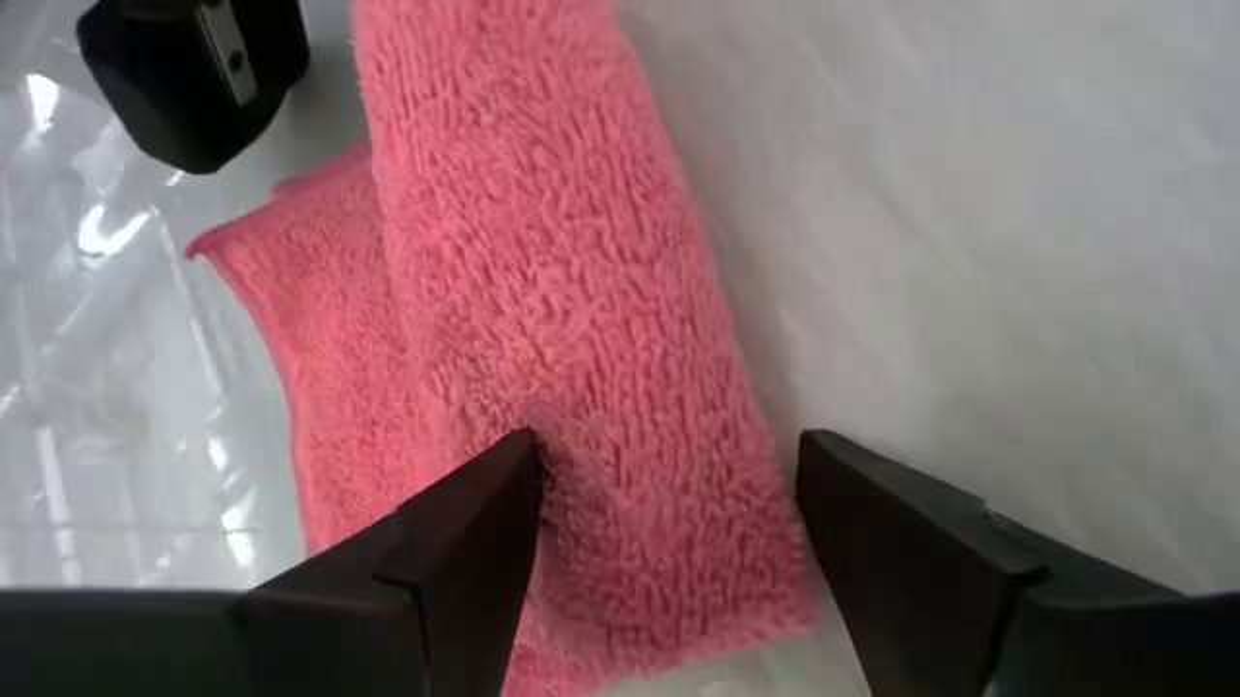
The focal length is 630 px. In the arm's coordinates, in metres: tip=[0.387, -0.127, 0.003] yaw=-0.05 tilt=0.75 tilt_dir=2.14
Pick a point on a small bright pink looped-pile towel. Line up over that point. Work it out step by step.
Small bright pink looped-pile towel: pixel (471, 273)
Where the gripper would land: (683, 464)
Gap right in the image ≈ -0.029 m
Gap up in the image ≈ 0.032 m
Image right, in the arm's axes = (cos(yaw), sin(yaw)) = (cos(-0.05), sin(-0.05)) = (0.999, -0.050)
Image up, in the arm's axes = (-sin(yaw), cos(yaw)) = (0.050, 0.999)
Move = gap right · image right + gap up · image up = -0.029 · (0.999, -0.050) + 0.032 · (0.050, 0.999) = (-0.027, 0.033) m
Goal = tip + move = (0.387, -0.127) + (-0.027, 0.033) = (0.360, -0.094) m
Distance to move = √((-0.027)² + 0.033²) = 0.043 m
Lined up before moving (within 0.02 m)? 0.043 ≥ 0.02, so no
